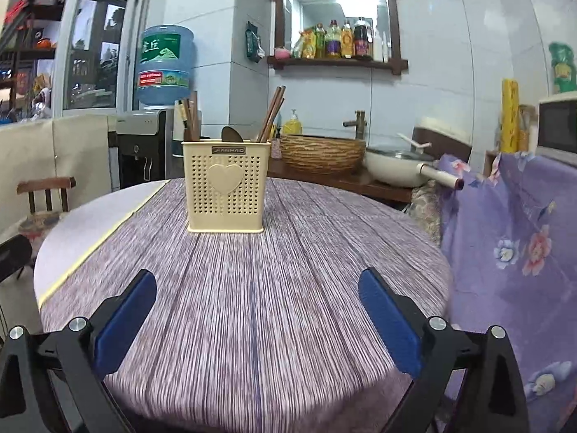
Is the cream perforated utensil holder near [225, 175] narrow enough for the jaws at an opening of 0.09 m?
No
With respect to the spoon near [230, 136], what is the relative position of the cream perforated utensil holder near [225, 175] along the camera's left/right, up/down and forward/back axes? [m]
Left: 0.003 m, down: 0.072 m and back: 0.032 m
